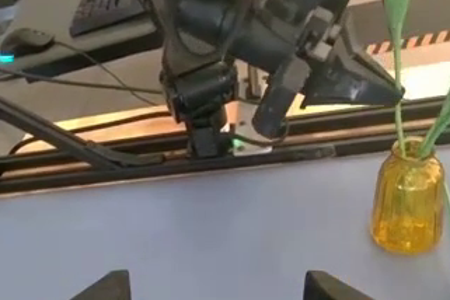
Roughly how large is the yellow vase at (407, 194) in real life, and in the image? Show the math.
Actual size ≈ 11.1 cm
Opposite edges: (407, 139), (407, 253)
Size in the image = 253 - 139 = 114 px
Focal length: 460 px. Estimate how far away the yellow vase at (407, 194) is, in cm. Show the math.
Distance = focal length · actual size / size in the image = 460 · 11.1 / 114 = 44.8 cm
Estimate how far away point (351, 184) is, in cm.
53.4
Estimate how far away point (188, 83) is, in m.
0.521
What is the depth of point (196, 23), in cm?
38.3
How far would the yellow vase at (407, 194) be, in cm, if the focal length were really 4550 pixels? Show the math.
Distance = focal length · actual size / size in the image = 4550 · 11.1 / 114 = 443.0 cm
